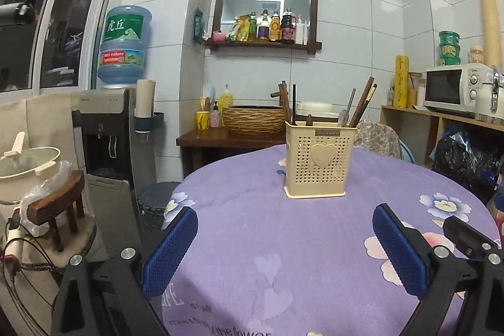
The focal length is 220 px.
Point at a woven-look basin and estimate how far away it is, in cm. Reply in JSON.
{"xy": [248, 118], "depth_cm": 104.1}
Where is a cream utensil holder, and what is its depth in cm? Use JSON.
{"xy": [319, 150], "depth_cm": 43.5}
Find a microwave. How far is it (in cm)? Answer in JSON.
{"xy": [451, 88], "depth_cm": 88.5}
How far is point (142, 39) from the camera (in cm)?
80.8
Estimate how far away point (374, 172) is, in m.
0.63
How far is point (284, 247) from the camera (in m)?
0.30
